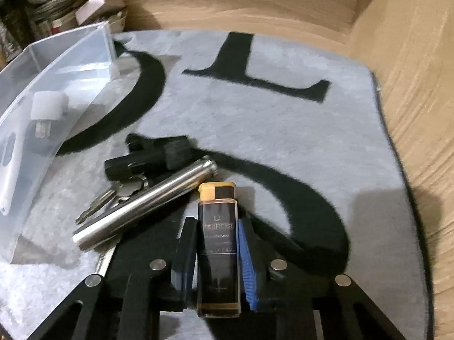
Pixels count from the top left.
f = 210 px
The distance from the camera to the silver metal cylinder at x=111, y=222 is 11.0 centimeters.
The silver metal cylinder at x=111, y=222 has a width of 1.3 centimeters.
